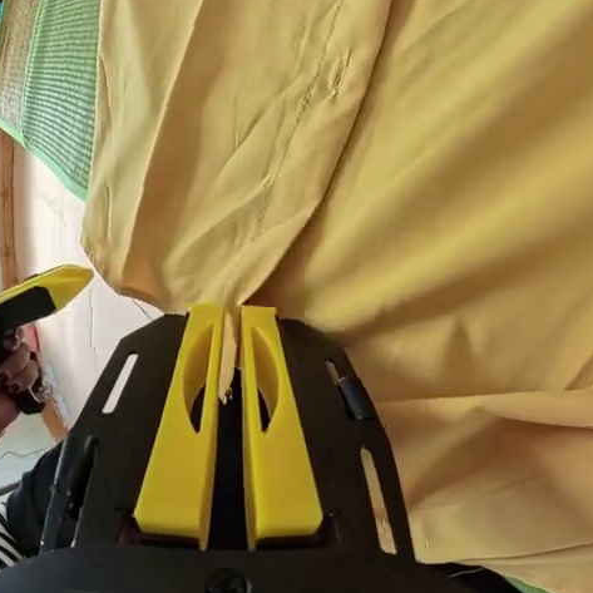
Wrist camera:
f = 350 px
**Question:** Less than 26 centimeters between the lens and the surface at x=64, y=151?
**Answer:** No.

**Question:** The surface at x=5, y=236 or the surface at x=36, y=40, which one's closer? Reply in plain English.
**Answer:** Pretty sure it's the surface at x=36, y=40.

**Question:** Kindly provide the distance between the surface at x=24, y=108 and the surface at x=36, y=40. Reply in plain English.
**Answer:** About 12.4 centimeters apart.

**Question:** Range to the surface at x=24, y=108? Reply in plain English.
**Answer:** The surface at x=24, y=108 sits about 43.7 centimeters away.

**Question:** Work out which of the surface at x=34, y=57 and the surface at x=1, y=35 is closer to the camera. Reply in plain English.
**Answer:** That would be the surface at x=34, y=57.

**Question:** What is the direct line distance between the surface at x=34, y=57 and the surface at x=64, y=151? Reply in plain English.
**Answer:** About 24.1 centimeters, straight-line.

